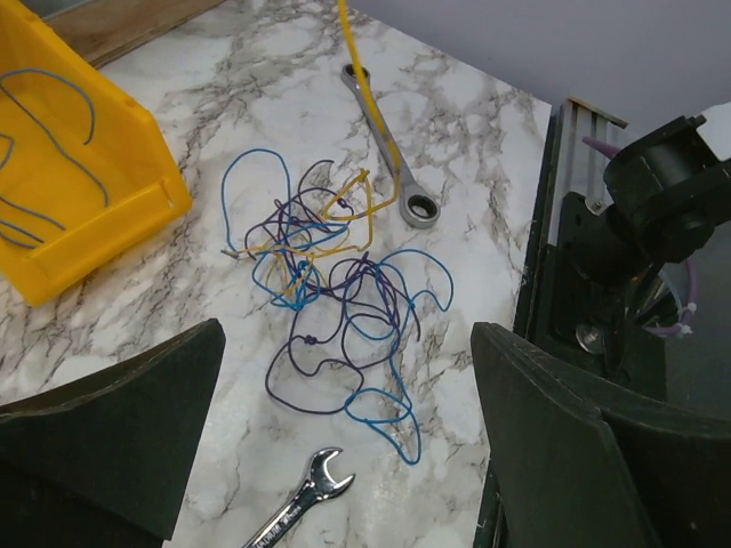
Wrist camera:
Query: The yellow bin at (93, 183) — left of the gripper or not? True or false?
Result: true
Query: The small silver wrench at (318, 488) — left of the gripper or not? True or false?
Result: true
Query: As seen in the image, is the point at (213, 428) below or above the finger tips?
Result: below
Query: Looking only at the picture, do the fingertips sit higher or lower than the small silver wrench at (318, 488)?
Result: higher
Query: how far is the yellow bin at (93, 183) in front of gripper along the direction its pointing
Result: 18.7cm
